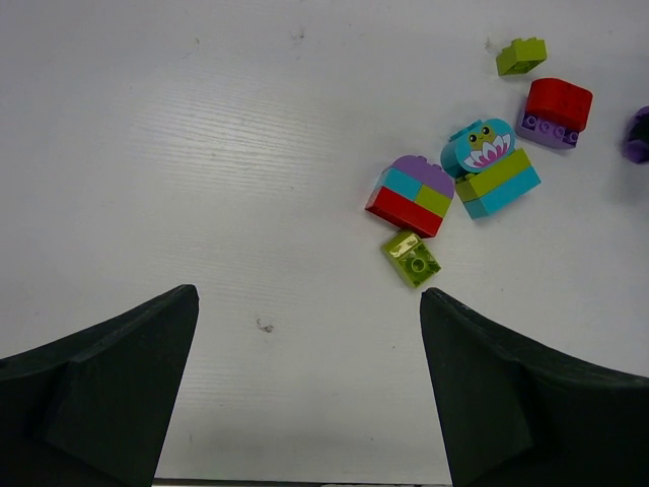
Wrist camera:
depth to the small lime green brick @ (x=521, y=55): 37 cm
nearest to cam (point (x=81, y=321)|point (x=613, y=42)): point (x=81, y=321)
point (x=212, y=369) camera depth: 35 cm
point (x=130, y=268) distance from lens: 34 cm
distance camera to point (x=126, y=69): 35 cm
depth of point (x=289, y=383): 36 cm
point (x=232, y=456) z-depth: 35 cm
